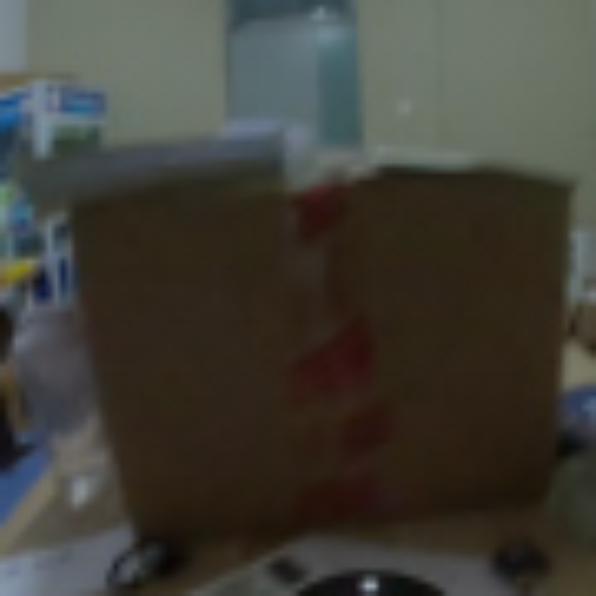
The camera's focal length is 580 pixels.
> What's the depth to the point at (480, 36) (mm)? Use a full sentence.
The camera sees the point at (480, 36) at a depth of 3491 mm.
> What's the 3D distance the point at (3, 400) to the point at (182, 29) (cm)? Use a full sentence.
The Euclidean distance from the point at (3, 400) to the point at (182, 29) measures 270.2 cm.
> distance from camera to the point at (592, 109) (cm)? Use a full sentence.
The z-distance from the camera to the point at (592, 109) is 347.5 cm.
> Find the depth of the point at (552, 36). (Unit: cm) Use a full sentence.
The depth of the point at (552, 36) is 341.0 cm.
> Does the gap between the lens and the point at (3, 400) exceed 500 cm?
No
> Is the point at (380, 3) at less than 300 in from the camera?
Yes
